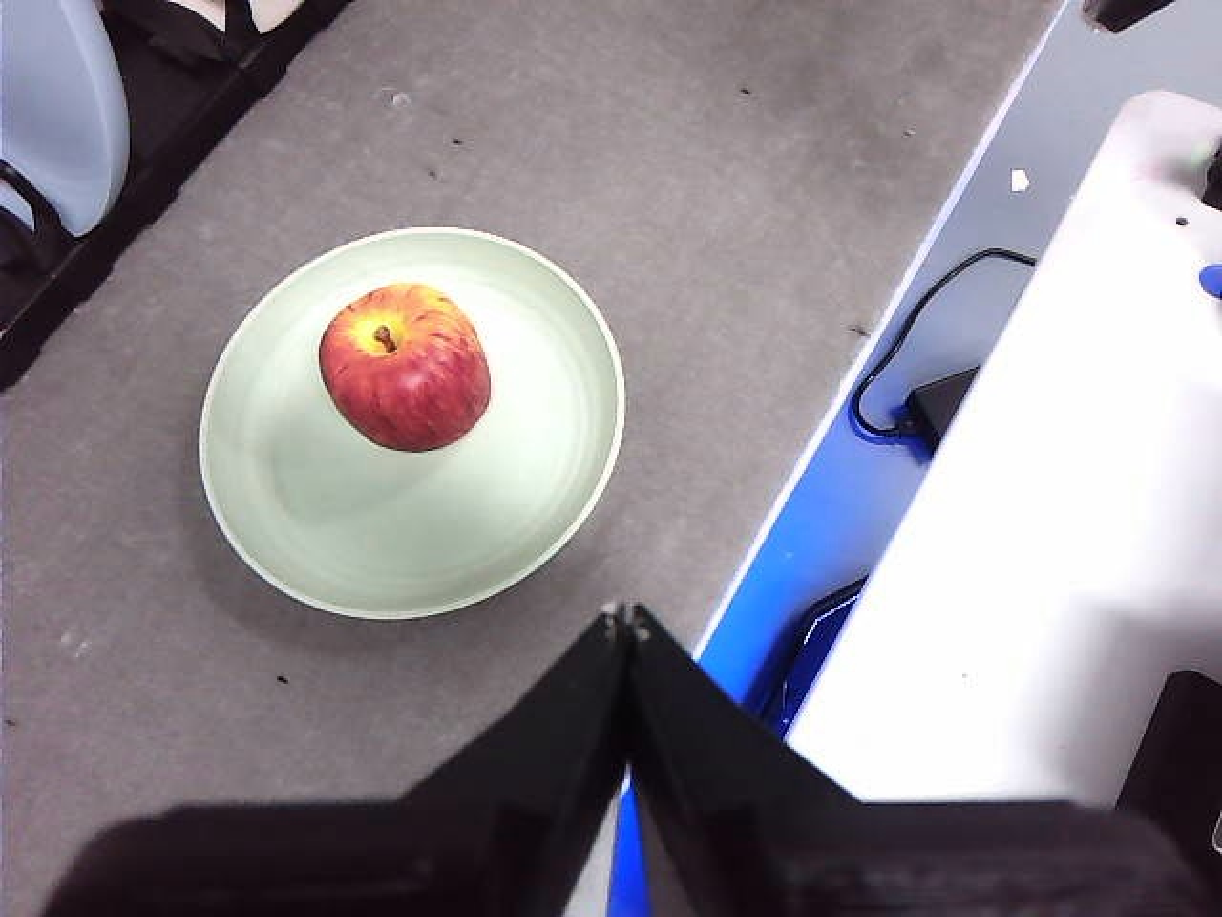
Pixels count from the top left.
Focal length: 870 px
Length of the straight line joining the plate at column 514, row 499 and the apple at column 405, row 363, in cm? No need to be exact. The distance is about 8 centimetres.
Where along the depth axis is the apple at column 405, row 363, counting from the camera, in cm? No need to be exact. The apple at column 405, row 363 sits about 37 centimetres away.
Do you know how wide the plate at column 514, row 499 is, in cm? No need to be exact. I'd put it at 20 centimetres.
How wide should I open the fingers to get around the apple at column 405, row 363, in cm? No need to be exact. Best guess: 7 centimetres.
